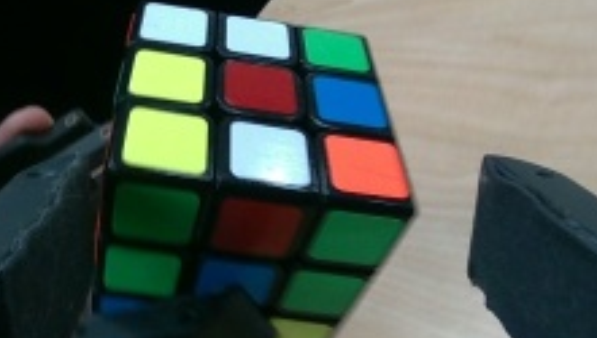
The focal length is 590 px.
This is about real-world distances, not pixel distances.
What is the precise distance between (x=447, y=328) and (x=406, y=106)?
0.147m

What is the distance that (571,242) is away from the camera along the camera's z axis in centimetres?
7.8

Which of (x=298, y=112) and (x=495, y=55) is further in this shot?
(x=495, y=55)

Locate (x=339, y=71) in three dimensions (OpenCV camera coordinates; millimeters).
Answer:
(10, -24, 147)

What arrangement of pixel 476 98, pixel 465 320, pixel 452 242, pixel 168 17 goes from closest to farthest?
pixel 168 17
pixel 465 320
pixel 452 242
pixel 476 98

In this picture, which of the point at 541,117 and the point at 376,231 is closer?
the point at 376,231

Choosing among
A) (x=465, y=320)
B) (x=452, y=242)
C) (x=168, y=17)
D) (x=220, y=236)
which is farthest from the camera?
(x=452, y=242)

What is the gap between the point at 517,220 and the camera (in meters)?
0.091

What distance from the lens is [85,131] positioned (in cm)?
19.1

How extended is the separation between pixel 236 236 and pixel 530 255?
0.184 ft

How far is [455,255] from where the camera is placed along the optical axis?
26.5 cm

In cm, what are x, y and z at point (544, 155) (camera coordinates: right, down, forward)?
(10.8, -0.6, 27.4)

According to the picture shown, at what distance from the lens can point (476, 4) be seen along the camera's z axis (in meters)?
0.379

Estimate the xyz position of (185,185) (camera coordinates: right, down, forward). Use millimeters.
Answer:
(-22, 3, 111)

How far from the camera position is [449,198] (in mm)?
288

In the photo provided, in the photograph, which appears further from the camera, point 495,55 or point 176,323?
point 495,55

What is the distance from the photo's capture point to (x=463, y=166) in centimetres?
29.7

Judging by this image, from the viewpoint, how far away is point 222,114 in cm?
12.6

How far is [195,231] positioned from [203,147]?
0.056 ft

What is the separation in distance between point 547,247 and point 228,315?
6.7cm

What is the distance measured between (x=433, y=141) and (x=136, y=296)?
0.223 m

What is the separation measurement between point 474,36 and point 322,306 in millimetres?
265

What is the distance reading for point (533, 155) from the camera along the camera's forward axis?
0.277m
